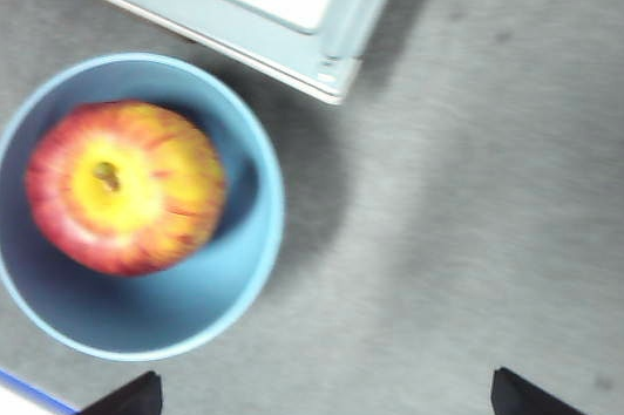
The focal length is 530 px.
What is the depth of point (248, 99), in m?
0.260
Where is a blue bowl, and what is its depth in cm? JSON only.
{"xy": [160, 314], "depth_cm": 23.0}
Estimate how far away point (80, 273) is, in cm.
23.5
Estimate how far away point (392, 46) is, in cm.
25.3
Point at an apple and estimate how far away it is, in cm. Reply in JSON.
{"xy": [126, 179], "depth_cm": 20.0}
